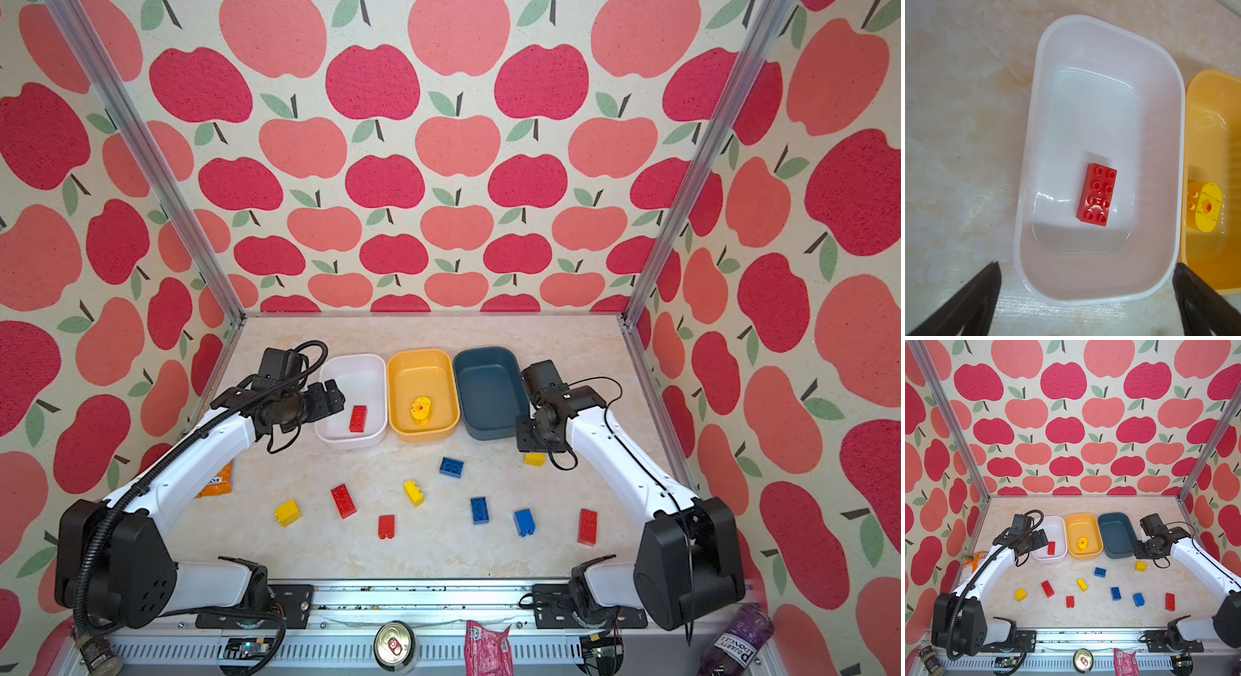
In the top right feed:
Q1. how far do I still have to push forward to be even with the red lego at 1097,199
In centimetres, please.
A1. Estimated 11.2 cm.

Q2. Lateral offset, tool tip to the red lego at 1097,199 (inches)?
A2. Estimate: 0.5 in right.

